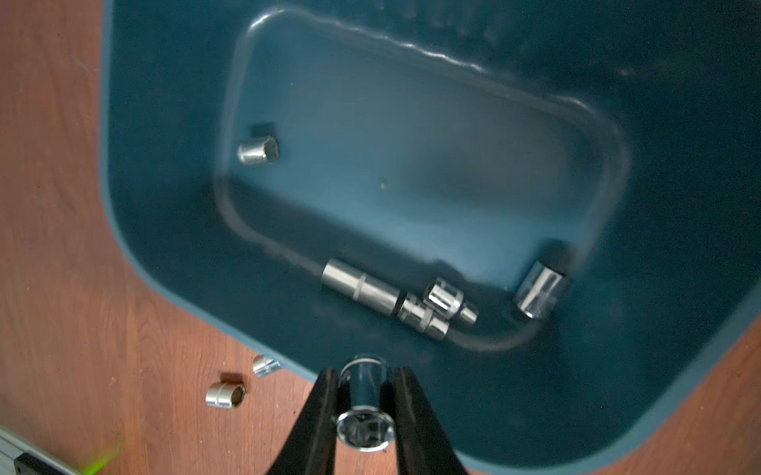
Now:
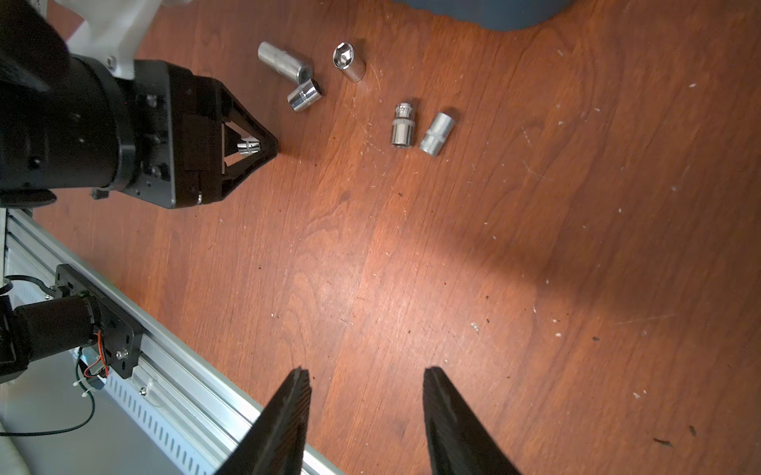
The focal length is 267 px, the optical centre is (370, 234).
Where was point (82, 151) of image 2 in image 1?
out of view
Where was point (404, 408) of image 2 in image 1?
out of view
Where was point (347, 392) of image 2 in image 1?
out of view
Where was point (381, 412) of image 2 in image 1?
out of view
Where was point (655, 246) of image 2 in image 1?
out of view
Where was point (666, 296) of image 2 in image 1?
out of view
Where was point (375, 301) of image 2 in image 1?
out of view
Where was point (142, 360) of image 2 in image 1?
out of view
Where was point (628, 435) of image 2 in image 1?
out of view
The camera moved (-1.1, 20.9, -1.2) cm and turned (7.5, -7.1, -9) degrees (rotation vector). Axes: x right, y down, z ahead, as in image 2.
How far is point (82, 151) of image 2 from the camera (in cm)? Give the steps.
In image 1: out of view, so can't triangulate
Depth ≈ 12.9 cm
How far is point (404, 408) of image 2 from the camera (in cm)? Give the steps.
In image 1: out of view, so can't triangulate
Depth ≈ 19.9 cm
